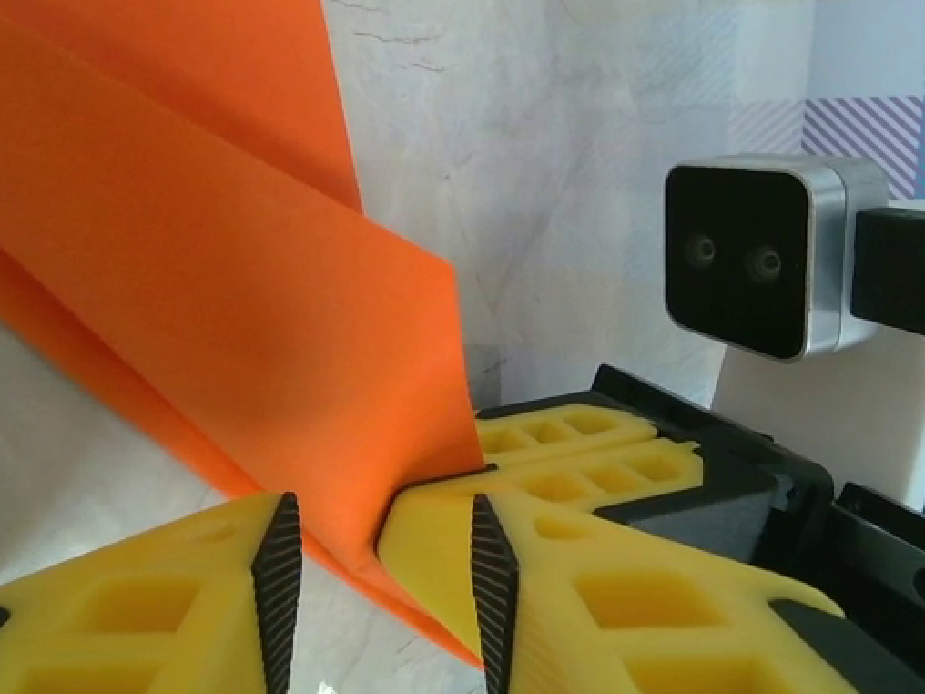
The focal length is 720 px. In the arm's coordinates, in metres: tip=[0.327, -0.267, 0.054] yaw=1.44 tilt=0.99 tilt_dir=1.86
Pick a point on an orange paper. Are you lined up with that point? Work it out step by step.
Orange paper: pixel (153, 219)
Going straight down, the gripper lands at: (209, 470)
Gap right in the image ~ -0.012 m
Gap up in the image ~ 0.041 m
Image right, in the arm's axes = (cos(yaw), sin(yaw)) = (cos(1.44), sin(1.44)) = (0.130, 0.991)
Image up, in the arm's axes = (-sin(yaw), cos(yaw)) = (-0.991, 0.130)
Move = gap right * image right + gap up * image up = -0.012 * (0.130, 0.991) + 0.041 * (-0.991, 0.130) = (-0.042, -0.007) m
New position = tip + move = (0.327, -0.267) + (-0.042, -0.007) = (0.285, -0.274) m
Distance to move = sqrt((-0.042)**2 + (-0.007)**2) = 0.043 m
Lined up (within 0.02 m)? 0.043 >= 0.02, so no
